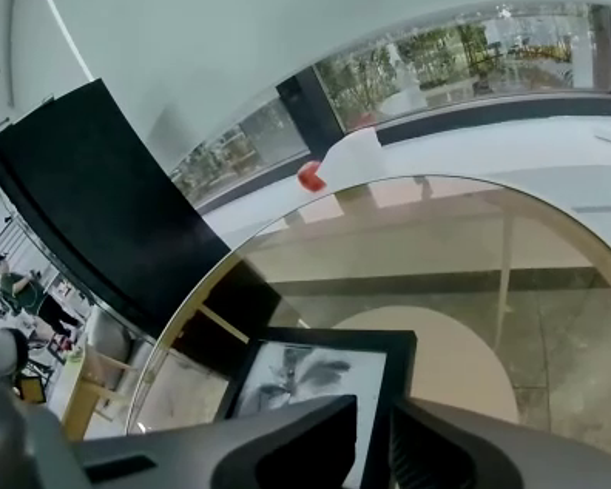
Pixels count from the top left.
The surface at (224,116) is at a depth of 749 millimeters.
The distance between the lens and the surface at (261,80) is 617 millimeters.
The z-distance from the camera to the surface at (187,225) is 794 millimeters.
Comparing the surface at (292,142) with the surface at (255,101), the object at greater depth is the surface at (292,142).
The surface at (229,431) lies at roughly 63 millimeters from the camera.
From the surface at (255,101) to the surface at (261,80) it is 66 millimeters.
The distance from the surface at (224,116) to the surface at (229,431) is 865 millimeters.
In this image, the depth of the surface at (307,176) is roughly 635 millimeters.
